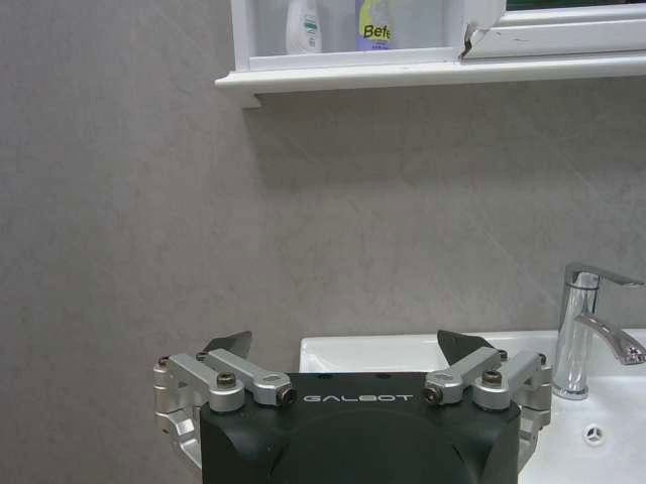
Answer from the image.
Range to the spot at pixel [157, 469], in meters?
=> Close to 0.708 meters.
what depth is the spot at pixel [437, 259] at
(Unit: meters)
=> Depth: 0.620 meters.
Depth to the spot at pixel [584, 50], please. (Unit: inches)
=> Somewhere near 18.0 inches.
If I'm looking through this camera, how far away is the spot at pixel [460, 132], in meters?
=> Around 0.586 meters.
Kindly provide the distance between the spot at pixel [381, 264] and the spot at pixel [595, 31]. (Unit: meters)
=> Just about 0.394 meters.
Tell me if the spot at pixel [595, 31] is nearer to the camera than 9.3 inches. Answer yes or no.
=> No
